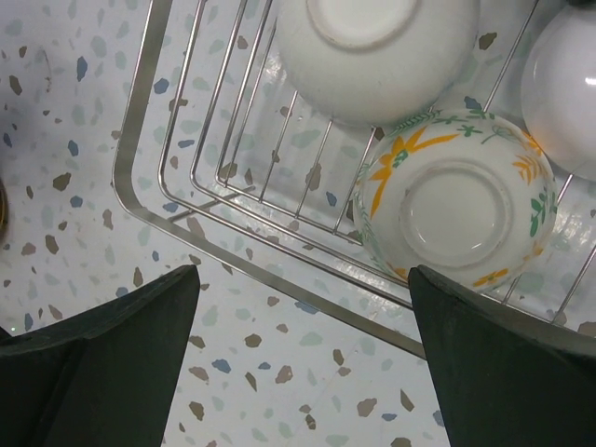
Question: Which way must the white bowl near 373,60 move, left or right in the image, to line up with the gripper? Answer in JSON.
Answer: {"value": "left"}

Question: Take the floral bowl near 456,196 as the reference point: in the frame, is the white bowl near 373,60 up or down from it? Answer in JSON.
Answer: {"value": "up"}

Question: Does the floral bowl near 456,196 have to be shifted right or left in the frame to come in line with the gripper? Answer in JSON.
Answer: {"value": "left"}

